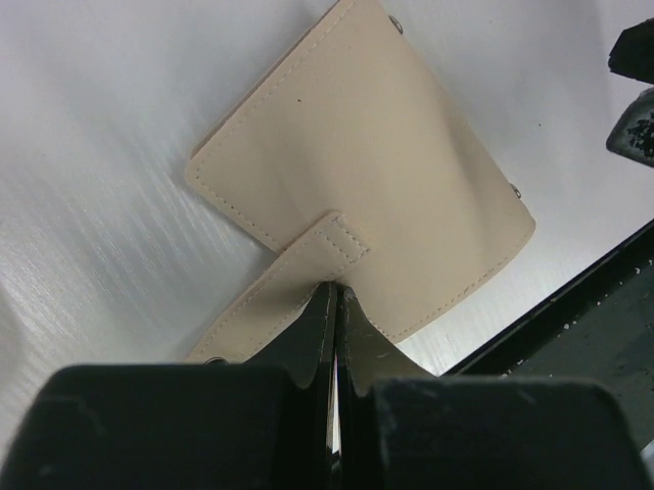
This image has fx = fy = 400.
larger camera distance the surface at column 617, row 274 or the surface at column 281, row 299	the surface at column 617, row 274
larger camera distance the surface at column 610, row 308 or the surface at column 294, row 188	the surface at column 610, row 308
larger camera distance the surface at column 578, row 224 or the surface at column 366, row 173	the surface at column 578, row 224
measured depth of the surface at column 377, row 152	12.8 cm
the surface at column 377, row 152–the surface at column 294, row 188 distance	2.9 cm
